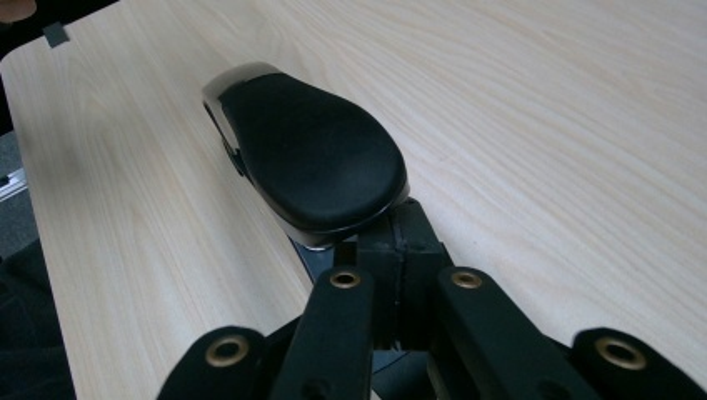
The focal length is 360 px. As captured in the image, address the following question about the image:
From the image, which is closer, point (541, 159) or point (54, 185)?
point (541, 159)

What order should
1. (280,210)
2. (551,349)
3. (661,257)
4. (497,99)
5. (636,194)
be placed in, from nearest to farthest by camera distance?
(551,349)
(280,210)
(661,257)
(636,194)
(497,99)

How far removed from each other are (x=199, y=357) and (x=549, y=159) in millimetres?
253

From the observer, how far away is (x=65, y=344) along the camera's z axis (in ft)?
0.73

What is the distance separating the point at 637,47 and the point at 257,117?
1.004 feet

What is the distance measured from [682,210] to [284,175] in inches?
9.49

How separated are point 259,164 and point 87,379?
18.5cm

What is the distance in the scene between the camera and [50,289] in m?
0.26

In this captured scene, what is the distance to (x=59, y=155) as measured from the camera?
1.012ft

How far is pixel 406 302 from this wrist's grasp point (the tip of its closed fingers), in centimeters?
3.3

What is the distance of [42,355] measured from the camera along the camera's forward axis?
23.6 centimetres

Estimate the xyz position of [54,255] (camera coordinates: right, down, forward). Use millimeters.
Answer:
(-214, 39, 258)

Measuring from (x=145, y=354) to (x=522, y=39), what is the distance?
366mm

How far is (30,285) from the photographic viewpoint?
261 millimetres

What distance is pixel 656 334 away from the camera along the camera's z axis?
0.610 feet

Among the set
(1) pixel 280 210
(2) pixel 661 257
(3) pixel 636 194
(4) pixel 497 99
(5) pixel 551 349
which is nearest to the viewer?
(5) pixel 551 349

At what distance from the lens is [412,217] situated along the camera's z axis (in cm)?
10.5

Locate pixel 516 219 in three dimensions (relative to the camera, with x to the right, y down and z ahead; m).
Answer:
(0.103, 0.011, 0.227)

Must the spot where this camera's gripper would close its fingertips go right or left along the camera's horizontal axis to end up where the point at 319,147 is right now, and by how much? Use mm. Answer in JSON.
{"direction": "left", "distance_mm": 21}

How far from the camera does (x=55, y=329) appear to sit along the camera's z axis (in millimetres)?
244

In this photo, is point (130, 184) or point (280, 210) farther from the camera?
point (130, 184)

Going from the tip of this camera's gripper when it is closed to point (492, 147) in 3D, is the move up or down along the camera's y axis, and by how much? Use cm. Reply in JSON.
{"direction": "up", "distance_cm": 4.6}

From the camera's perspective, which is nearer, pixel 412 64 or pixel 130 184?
pixel 130 184

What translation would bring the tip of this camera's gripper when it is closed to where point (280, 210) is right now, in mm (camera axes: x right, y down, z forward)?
(-32, -5, 3)

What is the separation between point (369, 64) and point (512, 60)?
119 millimetres

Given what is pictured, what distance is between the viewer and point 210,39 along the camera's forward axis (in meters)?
0.37

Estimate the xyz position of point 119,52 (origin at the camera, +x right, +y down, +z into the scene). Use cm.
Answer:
(-24.2, -15.5, 37.4)
